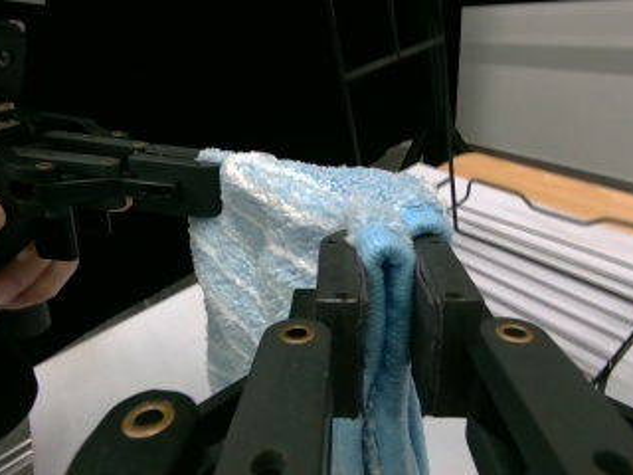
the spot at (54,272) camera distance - 21.8 centimetres.
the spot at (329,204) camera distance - 11.7 centimetres.
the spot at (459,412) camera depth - 7.9 centimetres.
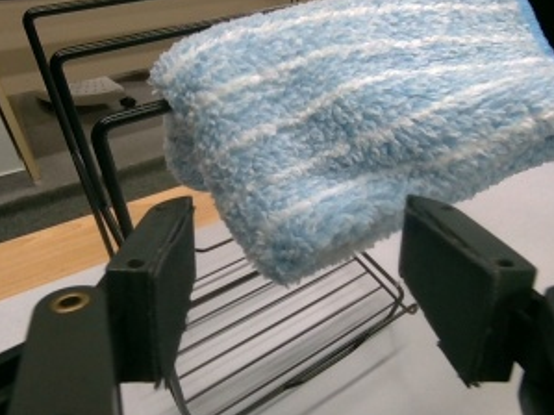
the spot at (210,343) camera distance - 34.3 centimetres.
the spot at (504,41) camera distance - 15.0 centimetres.
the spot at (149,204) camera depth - 48.2 centimetres.
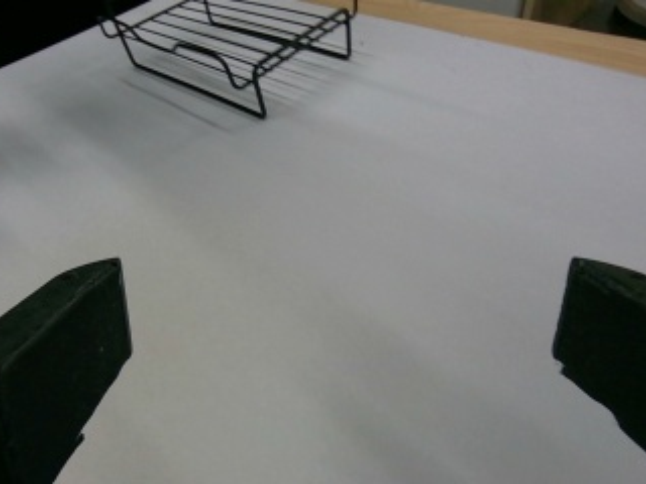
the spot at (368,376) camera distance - 19.2 centimetres.
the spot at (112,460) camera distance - 17.7 centimetres.
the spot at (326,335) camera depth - 20.7 centimetres.
